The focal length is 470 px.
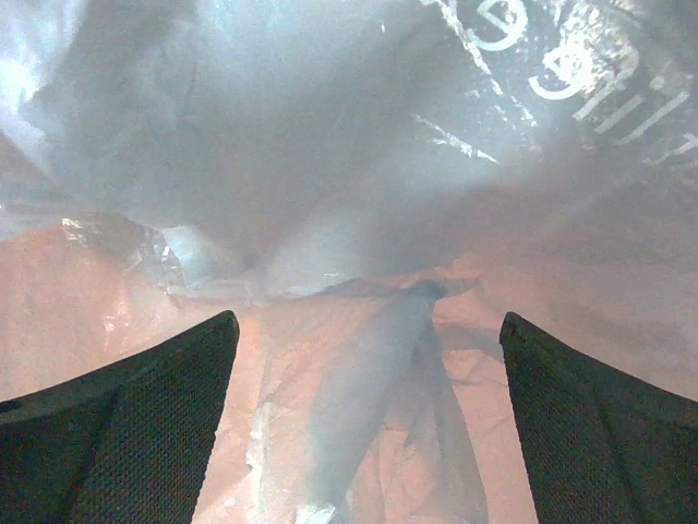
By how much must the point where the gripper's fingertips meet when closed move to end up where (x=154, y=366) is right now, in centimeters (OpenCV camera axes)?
(-4.6, 0.3, -4.9)

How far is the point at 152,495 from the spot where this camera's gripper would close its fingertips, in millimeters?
74

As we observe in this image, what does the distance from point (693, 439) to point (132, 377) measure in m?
0.092

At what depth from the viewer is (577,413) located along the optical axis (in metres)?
0.086

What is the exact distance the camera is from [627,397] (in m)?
0.075

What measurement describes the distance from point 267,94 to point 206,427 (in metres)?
0.115

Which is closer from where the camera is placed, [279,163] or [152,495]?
[152,495]

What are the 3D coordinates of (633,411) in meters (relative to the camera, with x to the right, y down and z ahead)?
(0.044, 0.023, 0.068)

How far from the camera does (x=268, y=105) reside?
0.176 metres

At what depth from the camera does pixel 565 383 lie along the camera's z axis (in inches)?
3.59

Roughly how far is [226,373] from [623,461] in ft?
0.349

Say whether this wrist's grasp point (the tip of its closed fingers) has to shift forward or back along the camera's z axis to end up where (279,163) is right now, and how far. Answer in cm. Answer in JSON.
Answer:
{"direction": "forward", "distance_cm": 4.0}

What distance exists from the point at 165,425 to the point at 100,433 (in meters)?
0.023

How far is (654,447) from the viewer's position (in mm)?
60

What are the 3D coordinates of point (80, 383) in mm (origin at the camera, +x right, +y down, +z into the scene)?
(-50, 23, 91)

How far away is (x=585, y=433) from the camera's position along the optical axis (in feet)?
0.270

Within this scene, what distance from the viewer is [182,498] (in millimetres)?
112

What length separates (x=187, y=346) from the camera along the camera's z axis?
0.376 feet

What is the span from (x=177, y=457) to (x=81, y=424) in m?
0.038

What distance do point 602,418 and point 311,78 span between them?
0.143m

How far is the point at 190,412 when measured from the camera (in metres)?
0.116

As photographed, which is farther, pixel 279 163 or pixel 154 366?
pixel 279 163

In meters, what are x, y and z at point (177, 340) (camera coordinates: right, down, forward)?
(-0.042, 0.019, 0.118)
